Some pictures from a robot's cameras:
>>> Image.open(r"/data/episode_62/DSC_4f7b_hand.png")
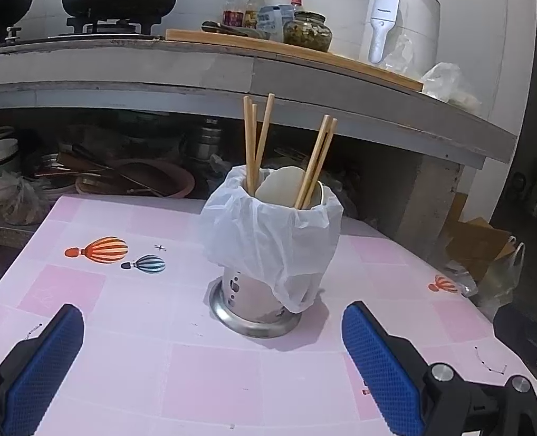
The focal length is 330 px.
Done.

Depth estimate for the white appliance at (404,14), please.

26.9 inches

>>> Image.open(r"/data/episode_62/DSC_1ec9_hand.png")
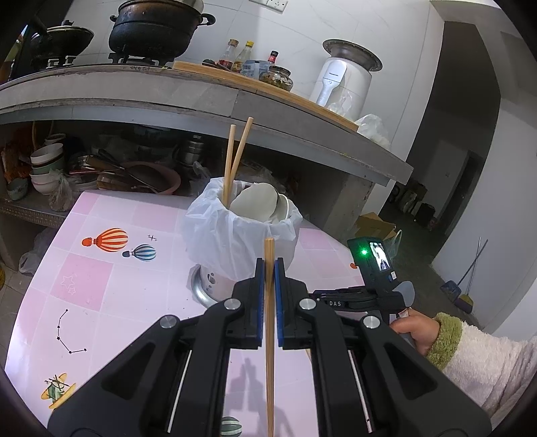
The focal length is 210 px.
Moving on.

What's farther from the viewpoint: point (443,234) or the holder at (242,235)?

point (443,234)

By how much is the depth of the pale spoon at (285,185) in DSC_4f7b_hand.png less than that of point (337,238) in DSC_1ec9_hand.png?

14.1 inches

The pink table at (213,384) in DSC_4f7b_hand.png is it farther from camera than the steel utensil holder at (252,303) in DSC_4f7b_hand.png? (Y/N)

N

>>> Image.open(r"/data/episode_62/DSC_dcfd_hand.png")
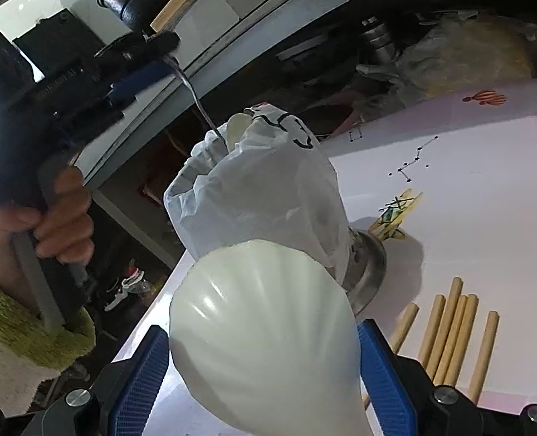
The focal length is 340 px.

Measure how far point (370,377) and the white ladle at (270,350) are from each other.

1.4 inches

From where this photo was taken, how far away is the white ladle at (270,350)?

4.1 inches

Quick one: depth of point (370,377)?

4.0 inches

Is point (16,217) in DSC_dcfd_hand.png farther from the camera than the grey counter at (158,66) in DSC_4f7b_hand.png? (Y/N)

N

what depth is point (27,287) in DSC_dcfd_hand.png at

8.3 inches

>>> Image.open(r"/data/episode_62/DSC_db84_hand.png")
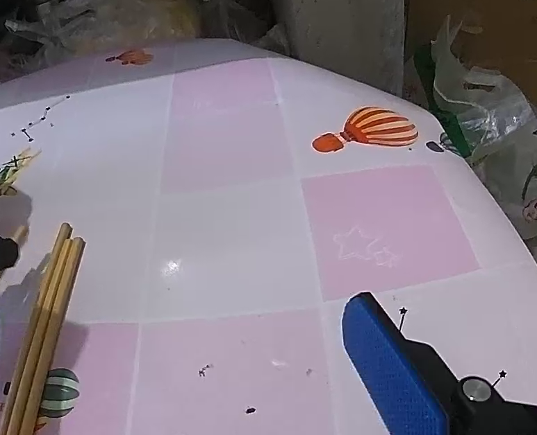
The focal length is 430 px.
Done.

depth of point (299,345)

8.5 inches

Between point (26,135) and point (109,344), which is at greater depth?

point (26,135)

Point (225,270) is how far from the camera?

9.9 inches

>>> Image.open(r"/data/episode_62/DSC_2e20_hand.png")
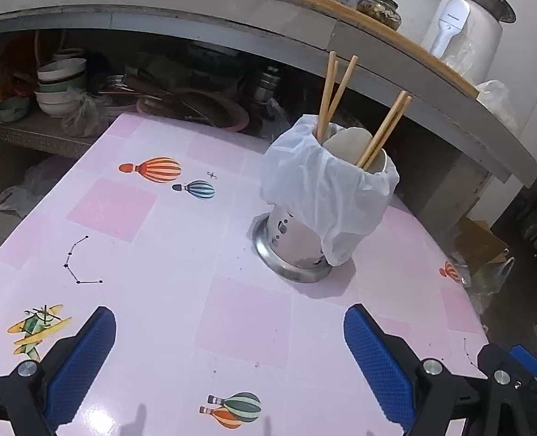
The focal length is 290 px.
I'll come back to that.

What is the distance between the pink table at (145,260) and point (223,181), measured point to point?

7.6 inches

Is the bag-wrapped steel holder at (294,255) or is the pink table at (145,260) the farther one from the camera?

the bag-wrapped steel holder

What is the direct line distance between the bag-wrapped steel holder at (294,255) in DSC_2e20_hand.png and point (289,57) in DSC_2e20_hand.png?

12.7 inches

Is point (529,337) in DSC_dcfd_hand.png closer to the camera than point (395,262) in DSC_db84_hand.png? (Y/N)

Y

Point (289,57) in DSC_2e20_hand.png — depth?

16.8 inches

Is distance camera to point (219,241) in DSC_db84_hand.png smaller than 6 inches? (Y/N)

N

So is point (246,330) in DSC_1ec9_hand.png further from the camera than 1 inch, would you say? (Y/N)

Y

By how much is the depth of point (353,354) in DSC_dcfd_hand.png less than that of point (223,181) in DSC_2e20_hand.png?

13.1 inches

